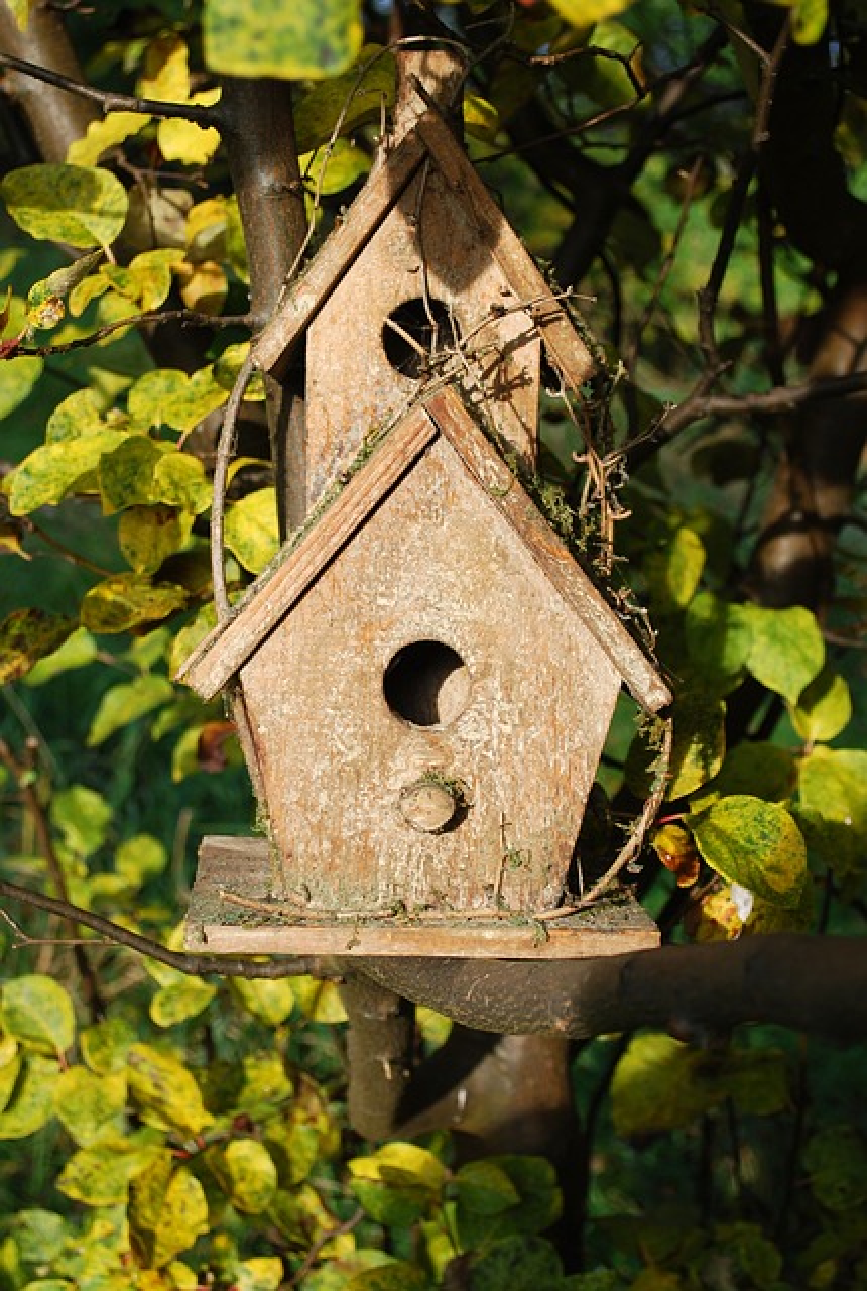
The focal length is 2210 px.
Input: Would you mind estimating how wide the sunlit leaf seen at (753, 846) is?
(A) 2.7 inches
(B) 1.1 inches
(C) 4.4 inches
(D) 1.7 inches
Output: D
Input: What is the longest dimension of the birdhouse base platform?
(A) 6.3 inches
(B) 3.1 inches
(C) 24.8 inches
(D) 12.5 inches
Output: A
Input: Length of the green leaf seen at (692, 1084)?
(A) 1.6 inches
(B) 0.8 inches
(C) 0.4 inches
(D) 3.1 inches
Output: D
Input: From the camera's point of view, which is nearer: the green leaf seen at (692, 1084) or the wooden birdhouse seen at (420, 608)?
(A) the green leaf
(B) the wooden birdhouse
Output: B
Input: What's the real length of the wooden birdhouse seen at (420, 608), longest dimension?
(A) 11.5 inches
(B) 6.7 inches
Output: A
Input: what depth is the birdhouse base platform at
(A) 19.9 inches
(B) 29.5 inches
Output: B
